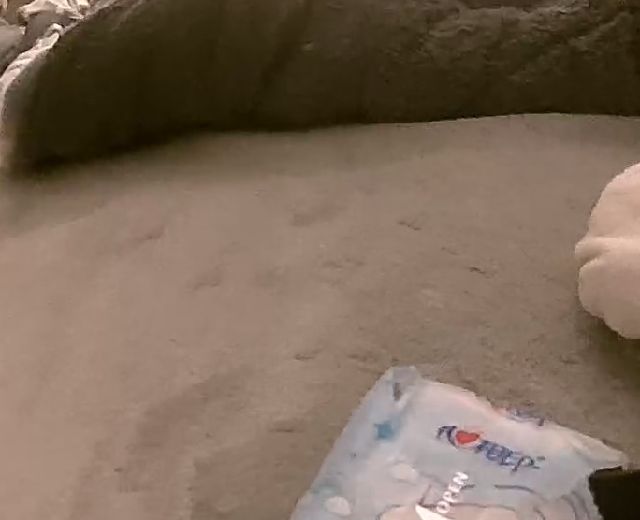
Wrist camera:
Q1. Camera distance of the bed seen at (65, 359) in inches?
A1. 7.6 inches

Q2. Find the real distance, not the image one, between the surface at (366, 153) and the bed seen at (65, 359). Answer in inches.
A2. 6.2 inches

Q3. Less than 1.5 inches between the lens and the surface at (462, 507)? Reply YES or NO.
A3. NO

Q4. The surface at (238, 8) is how far from the camera in inches?
A4. 11.5 inches

Q5. Hey, which is nearer the camera, the surface at (220, 210) or the surface at (418, 503)?
A5. the surface at (418, 503)

Q6. Tell me how far it is between the surface at (462, 507) and the surface at (418, 503). Answer in inches.
A6. 0.3 inches

